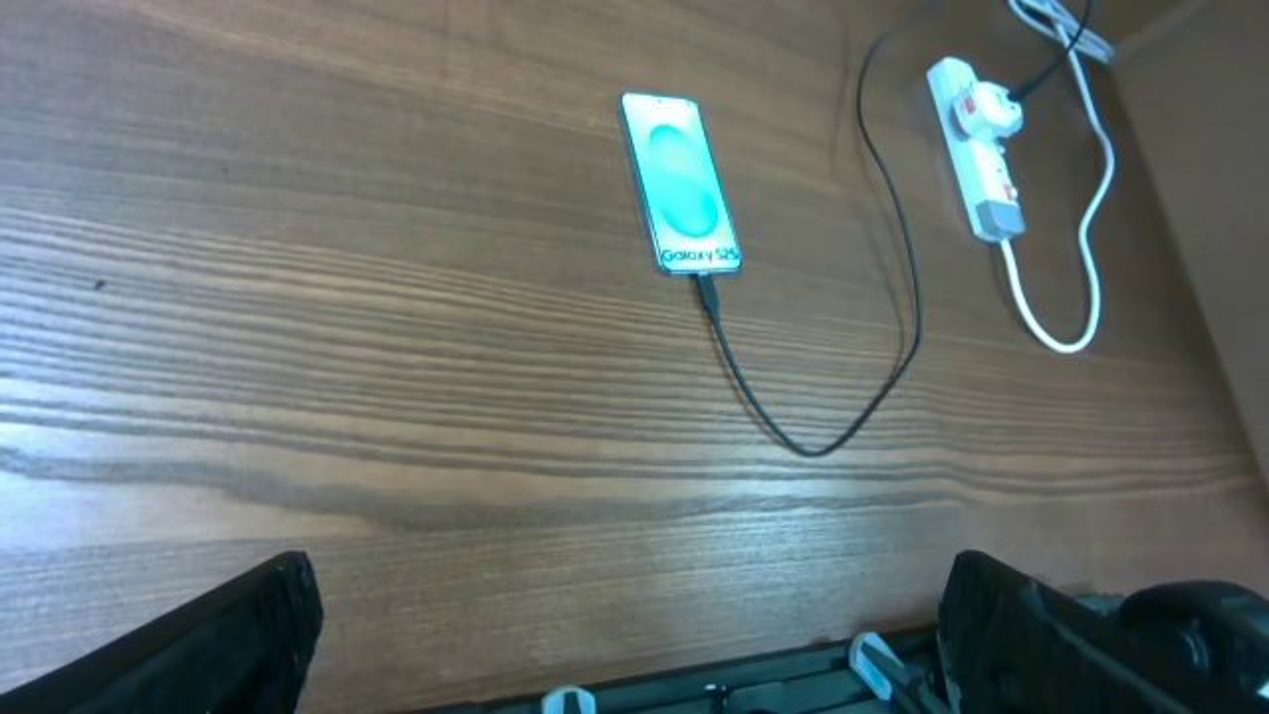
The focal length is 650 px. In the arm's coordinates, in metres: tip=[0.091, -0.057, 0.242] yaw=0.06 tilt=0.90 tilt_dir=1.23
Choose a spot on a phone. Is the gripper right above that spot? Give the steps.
Phone: at (681, 187)
Spot straight below the gripper: (401, 587)
Error right in the image ≈ 0.160 m
Error up in the image ≈ 0.279 m
Image right, in the arm's axes = (cos(yaw), sin(yaw)) = (cos(0.06), sin(0.06)) = (0.998, 0.060)
Image up, in the arm's axes = (-sin(yaw), cos(yaw)) = (-0.060, 0.998)
Move = error right × image right + error up × image up = 0.160 × (0.998, 0.060) + 0.279 × (-0.060, 0.998) = (0.143, 0.288) m
Goal = tip + move = (0.091, -0.057) + (0.143, 0.288) = (0.234, 0.231) m
Distance to move = √(0.143² + 0.288²) = 0.322 m
Lined up (within 0.02 m)? 0.322 ≥ 0.02, so no
